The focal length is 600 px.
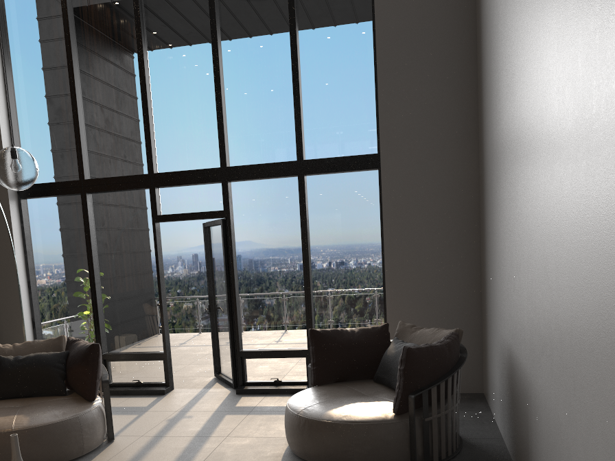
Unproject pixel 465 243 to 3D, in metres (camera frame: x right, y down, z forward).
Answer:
(1.58, 0.13, 6.11)

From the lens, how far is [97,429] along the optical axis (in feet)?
15.9

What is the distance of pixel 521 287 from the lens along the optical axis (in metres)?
3.72

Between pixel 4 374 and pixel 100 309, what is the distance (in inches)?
76.5

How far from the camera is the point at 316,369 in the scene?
201 inches

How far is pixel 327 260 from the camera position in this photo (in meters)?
6.63

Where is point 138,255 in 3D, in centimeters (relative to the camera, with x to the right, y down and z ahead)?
(-197, 29, 702)

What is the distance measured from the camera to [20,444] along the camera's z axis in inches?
170

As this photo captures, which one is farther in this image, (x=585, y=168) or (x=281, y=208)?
(x=281, y=208)

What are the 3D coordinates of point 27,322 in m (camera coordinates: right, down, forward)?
(-3.37, 1.10, 7.06)

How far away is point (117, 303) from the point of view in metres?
7.07

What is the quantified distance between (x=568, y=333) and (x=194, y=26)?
5611 millimetres

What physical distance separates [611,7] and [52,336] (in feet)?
22.6

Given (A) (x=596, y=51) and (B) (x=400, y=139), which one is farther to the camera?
(B) (x=400, y=139)

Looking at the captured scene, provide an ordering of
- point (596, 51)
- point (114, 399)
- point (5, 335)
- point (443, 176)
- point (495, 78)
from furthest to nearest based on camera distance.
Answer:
point (5, 335)
point (114, 399)
point (443, 176)
point (495, 78)
point (596, 51)

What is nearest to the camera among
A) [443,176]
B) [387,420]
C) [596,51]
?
[596,51]

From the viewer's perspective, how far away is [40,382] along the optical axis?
16.9ft

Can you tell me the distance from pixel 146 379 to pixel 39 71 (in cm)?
379

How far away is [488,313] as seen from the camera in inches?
218

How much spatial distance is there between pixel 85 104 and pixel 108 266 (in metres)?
1.86

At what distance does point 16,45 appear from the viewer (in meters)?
7.31

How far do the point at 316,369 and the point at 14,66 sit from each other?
16.9ft

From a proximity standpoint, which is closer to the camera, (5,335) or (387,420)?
(387,420)
